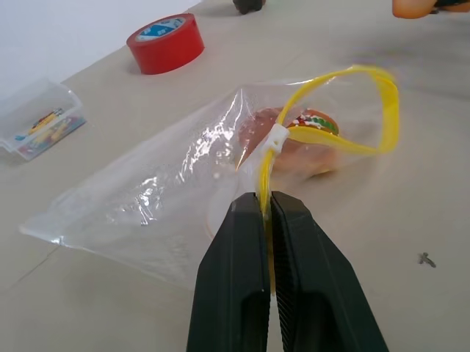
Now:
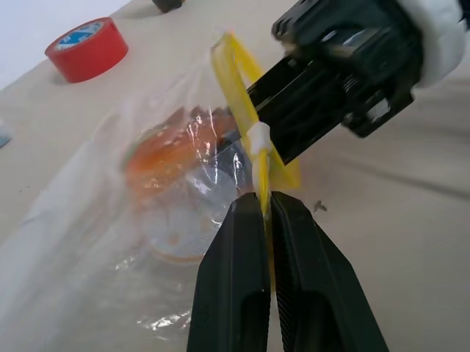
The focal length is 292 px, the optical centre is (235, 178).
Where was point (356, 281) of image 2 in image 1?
on the gripper
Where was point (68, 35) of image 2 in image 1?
[149, 27]
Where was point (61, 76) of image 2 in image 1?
[137, 67]
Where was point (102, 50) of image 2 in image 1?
[180, 46]
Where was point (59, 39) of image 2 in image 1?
[141, 30]
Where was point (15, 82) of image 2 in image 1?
[92, 66]
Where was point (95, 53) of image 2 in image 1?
[173, 49]
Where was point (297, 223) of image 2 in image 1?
on the gripper
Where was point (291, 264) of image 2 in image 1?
on the gripper
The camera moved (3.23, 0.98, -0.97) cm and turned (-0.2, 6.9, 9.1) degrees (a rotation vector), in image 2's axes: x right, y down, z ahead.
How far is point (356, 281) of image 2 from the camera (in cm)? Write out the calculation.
In image 1: it moves with the camera, so can't triangulate
Depth by eye ≈ 6.2 cm
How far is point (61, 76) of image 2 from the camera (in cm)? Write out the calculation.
In image 1: (137, 67)
Lens distortion: small
With the camera's turn undone = (137, 67) rotated by (0.2, -6.9, -9.1) degrees = (78, 81)
Shift in x = 78 − 61 = 17 px
Pixels from centre = 78 − 235 = -157 px
Depth = (focal length × move right − pixels from centre × move ahead) ÷ shift = (292 × 3.23 − (-157) × (-0.97)) ÷ 17 = (943.16 − 152.29) ÷ 17 = 790.87 ÷ 17 = 46.5 cm
